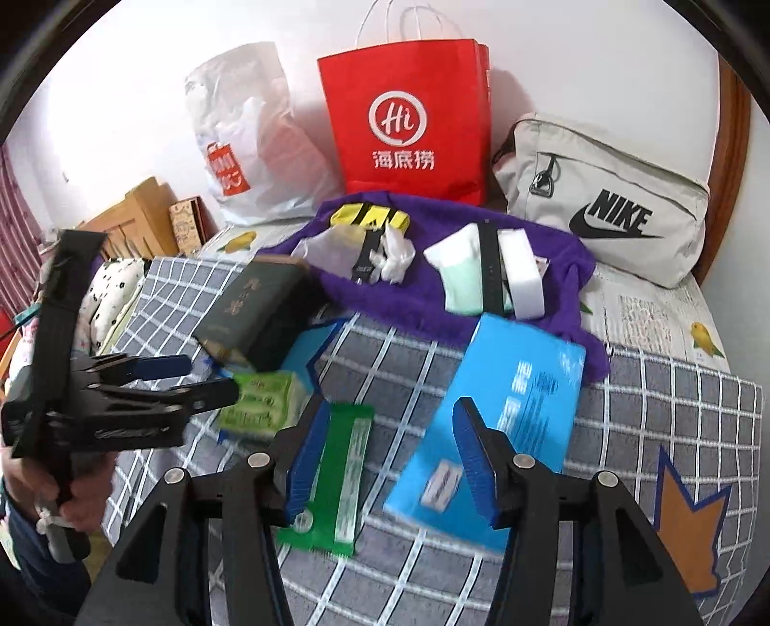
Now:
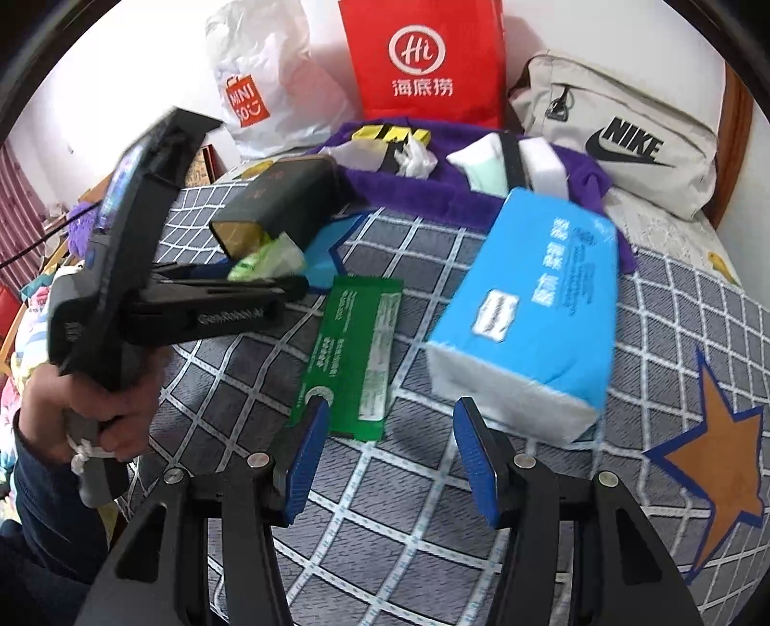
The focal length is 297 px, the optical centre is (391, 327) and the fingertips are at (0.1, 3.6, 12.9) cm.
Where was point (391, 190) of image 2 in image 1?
[365, 304]
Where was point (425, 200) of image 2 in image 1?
[399, 314]
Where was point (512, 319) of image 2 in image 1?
[457, 491]
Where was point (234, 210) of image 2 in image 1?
[213, 327]
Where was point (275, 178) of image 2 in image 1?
[251, 288]
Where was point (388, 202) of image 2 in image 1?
[363, 310]
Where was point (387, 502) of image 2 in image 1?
[358, 597]
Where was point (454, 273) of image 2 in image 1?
[422, 398]
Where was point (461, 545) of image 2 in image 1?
out of view
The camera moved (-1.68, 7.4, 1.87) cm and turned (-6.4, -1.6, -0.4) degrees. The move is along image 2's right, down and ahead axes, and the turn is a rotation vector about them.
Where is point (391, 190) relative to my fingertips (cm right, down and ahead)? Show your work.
In image 1: (365, 304)
Lens distortion: too large to triangulate
Estimated depth ~ 26.3 cm
Right of the camera ~ 0.1 cm
Down from the camera ~ -13.1 cm
From the fingertips = (right, down, depth) - fingertips = (0.1, -13.1, 26.3) - (0.1, 3.6, 12.9) = (0.0, -16.7, 13.4) cm
Would closing now pinch that exact spot? no
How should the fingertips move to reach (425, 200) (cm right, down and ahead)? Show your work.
In image 1: (399, 314)
Lens distortion: too large to triangulate
Estimated depth ~ 25.2 cm
Right of the camera ~ 3.1 cm
Down from the camera ~ -11.7 cm
From the fingertips = (right, down, depth) - fingertips = (3.1, -11.7, 25.2) - (0.1, 3.6, 12.9) = (3.0, -15.3, 12.3) cm
Would closing now pinch that exact spot? no
